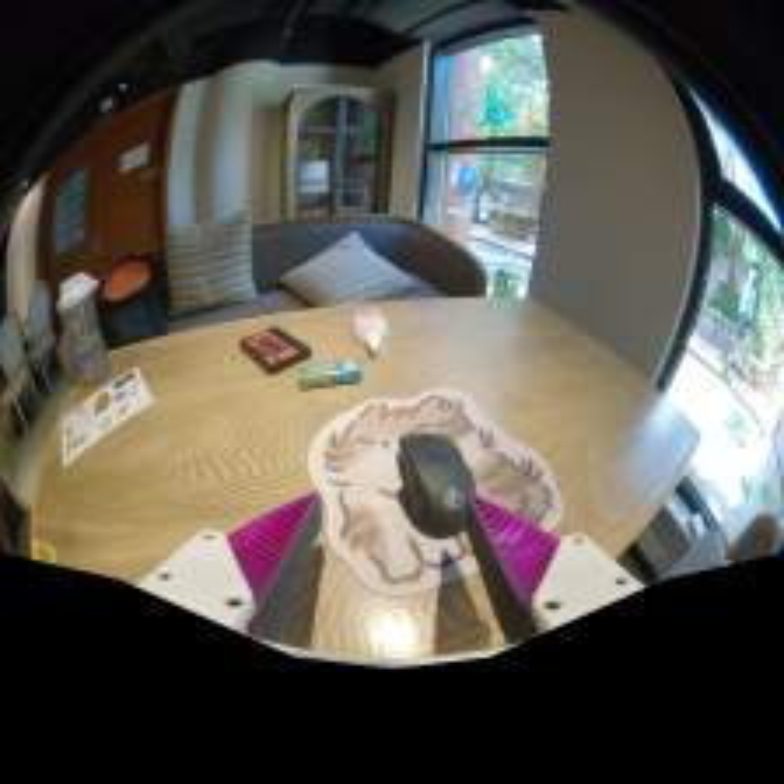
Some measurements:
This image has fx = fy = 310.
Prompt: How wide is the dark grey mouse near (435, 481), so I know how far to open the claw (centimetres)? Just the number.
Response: 6.4

